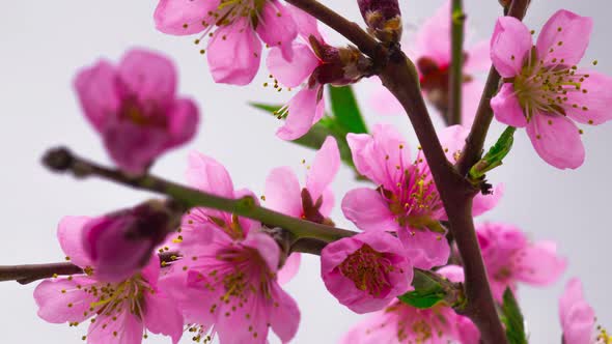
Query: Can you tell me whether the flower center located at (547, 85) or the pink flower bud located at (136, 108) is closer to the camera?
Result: the pink flower bud
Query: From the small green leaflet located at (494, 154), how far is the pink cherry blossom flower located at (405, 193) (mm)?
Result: 35 millimeters
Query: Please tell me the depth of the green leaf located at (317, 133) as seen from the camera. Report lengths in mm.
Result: 337 millimeters
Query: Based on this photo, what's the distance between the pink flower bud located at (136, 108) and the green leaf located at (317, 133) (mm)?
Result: 152 millimeters
